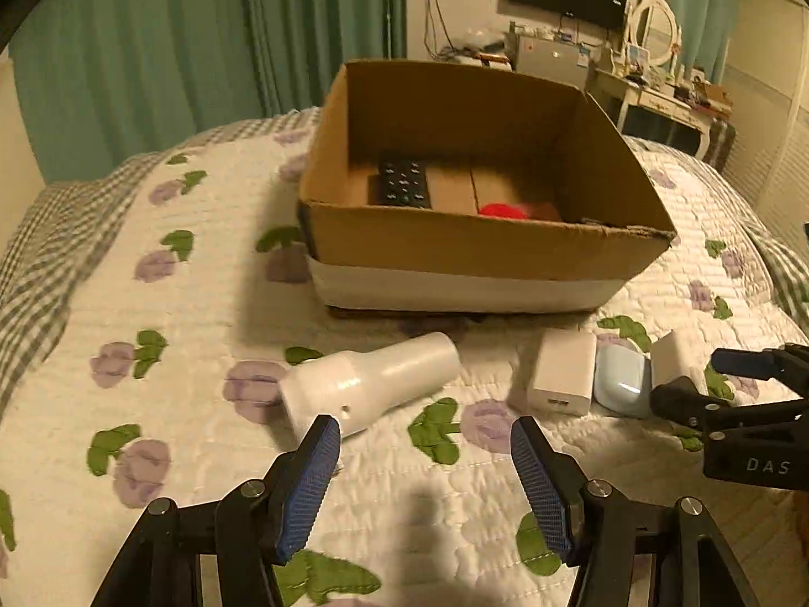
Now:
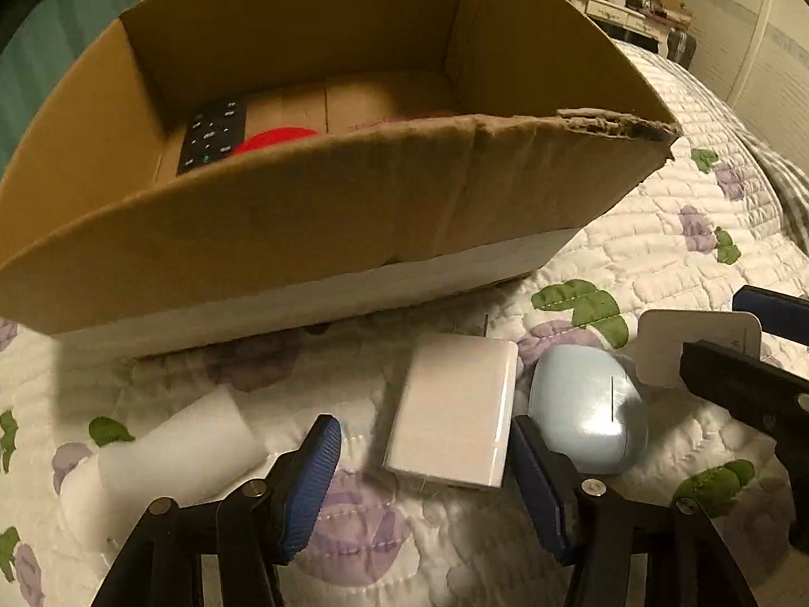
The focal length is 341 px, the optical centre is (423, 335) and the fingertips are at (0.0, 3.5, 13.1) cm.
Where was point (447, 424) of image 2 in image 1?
[561, 371]
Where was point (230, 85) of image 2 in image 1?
[405, 146]
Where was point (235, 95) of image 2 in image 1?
[407, 154]
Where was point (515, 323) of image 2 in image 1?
[590, 330]
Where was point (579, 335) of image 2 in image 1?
[623, 342]
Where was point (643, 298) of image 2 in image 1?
[661, 327]
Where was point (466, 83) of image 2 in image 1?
[563, 185]
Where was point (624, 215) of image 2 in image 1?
[651, 283]
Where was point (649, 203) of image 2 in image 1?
[669, 277]
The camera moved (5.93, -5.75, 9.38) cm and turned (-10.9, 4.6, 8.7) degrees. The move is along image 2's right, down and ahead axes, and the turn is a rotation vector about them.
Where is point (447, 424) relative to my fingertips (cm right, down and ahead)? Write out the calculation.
Same point in image 1: (561, 371)
Lens distortion: small
Corrected for the turn = (561, 371) rotated by (10.9, -4.6, -8.7) degrees = (529, 287)
Parallax in y = 287 - 424 = -137 px
Pixels from centre = 287 - 335 = -48 px
Depth = (focal length * move down - pixels from centre * move ahead) / parallax = (341 * (-5.75) - (-48) * 9.38) / (-137) = (-1960.75 - (-450.24)) / (-137) = -1510.51 / (-137) = 11.0 cm
Right of the camera = (x - centre x) * depth / focal length = (447 - 423) * 11.0 / 341 = 0.8 cm
Down from the camera = (y - centre y) * depth / focal length = (424 - 335) * 11.0 / 341 = 2.9 cm
From the fingertips = (right, down, depth) - fingertips = (0.8, 2.9, 11.0) - (0.0, 3.5, 13.1) = (0.8, -0.6, -2.1) cm
If I closed now, would that point be between the fingertips? maybe
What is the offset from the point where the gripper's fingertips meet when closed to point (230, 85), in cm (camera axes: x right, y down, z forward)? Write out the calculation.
Same point in image 1: (405, 146)
Lens distortion: too large to triangulate
Depth ≈ 15.7 cm
Right of the camera ≈ -13.2 cm
Down from the camera ≈ -17.0 cm
From the fingertips = (right, down, depth) - fingertips = (-13.2, -17.0, 15.7) - (0.0, 3.5, 13.1) = (-13.2, -20.5, 2.6) cm
If I closed now, would that point be between the fingertips? no
